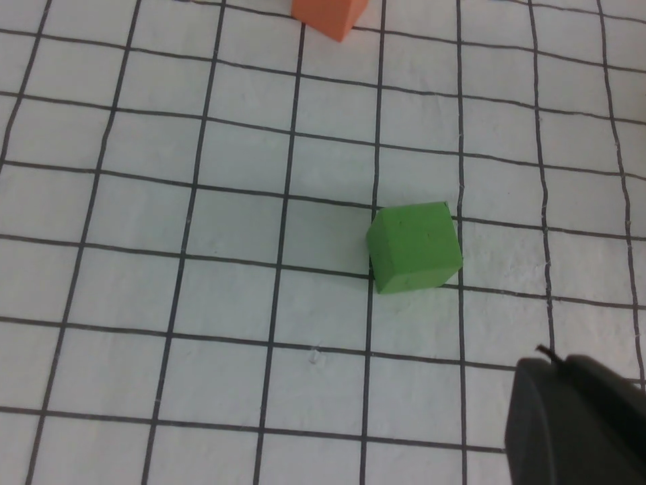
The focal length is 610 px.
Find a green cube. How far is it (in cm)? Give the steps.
Position in the image: (414, 248)
Opposite edges: (370, 253), (458, 241)
Size in pixels = sqrt((458 - 370)^2 + (253 - 241)^2) = 89 px
Actual size ≈ 4.5 cm
Distance from the camera = focal length * actual size / size in pixels = 610 * 4.5 / 89 = 30.8 cm
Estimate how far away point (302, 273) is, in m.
0.309
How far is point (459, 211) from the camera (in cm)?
33.7
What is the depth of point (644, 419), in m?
0.093
